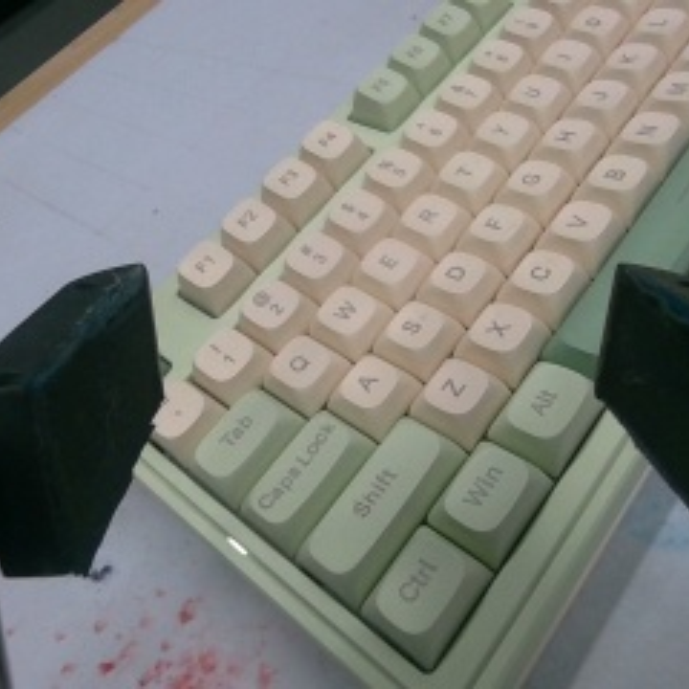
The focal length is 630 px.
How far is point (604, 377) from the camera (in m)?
0.104
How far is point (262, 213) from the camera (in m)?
0.188
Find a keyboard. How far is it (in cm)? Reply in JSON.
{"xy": [391, 455], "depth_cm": 13.9}
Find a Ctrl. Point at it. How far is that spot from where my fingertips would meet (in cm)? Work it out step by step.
Where the fingertips would meet: at (375, 318), depth: about 10.8 cm
Ctrl: at (429, 589), depth: about 12.1 cm
Forward = object depth - fingertip depth = 12.1 - 10.8 = 1.3 cm
Right of the fingertips: about 1.1 cm
Down from the fingertips: about 5.2 cm
Total distance = sqrt(forward^2 + right^2 + down^2) = sqrt(1.3^2 + 1.1^2 + 5.2^2) = 5.5 cm
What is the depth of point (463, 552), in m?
0.125
